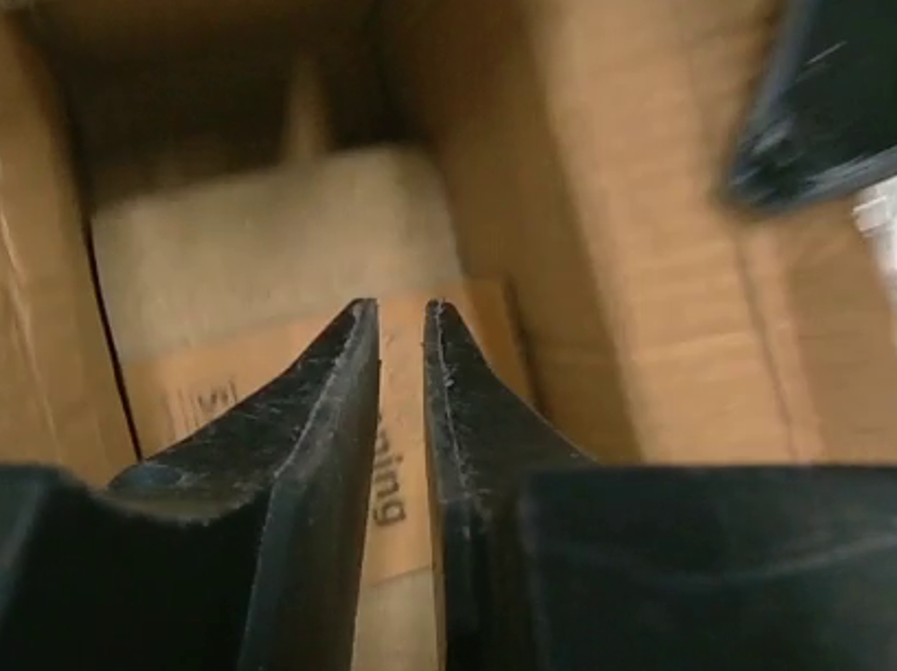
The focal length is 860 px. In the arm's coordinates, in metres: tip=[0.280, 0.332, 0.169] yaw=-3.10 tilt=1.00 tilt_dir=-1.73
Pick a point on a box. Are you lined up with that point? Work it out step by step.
Box: at (540, 9)
Going straight down, the gripper lands at: (286, 307)
Offset right in the picture ≈ 0.038 m
Offset up in the picture ≈ 0.066 m
Picture right, in the arm's axes = (cos(yaw), sin(yaw)) = (cos(-3.10), sin(-3.10)) = (-0.999, -0.042)
Picture up, in the arm's axes = (-sin(yaw), cos(yaw)) = (0.042, -0.999)
Move = offset right * picture right + offset up * picture up = 0.038 * (-0.999, -0.042) + 0.066 * (0.042, -0.999) = (-0.035, -0.068) m
Goal = tip + move = (0.280, 0.332) + (-0.035, -0.068) = (0.245, 0.264) m
Distance to move = sqrt((-0.035)^2 + (-0.068)^2) = 0.076 m
Lined up (within 0.02 m)? 0.076 >= 0.02, so no
